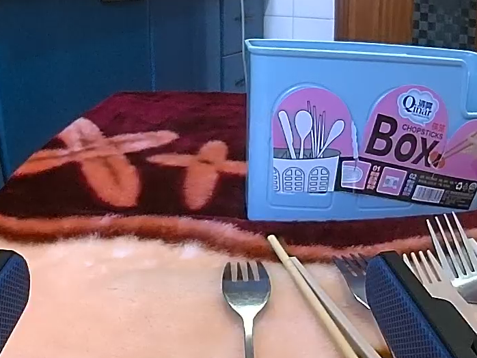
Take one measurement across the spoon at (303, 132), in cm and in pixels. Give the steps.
Physical span ≈ 3.1 cm
Endpoints: (303, 109), (303, 157)
Span in pixels = 157 - 109 = 48 px
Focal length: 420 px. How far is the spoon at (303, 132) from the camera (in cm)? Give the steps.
Depth = focal length · physical span / span in pixels = 420 · 3.1 / 48 = 27.1 cm
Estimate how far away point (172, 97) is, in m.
0.572
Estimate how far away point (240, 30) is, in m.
1.472
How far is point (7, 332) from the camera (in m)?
0.090
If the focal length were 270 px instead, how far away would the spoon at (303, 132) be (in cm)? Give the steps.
Depth = focal length · physical span / span in pixels = 270 · 3.1 / 48 = 17.4 cm
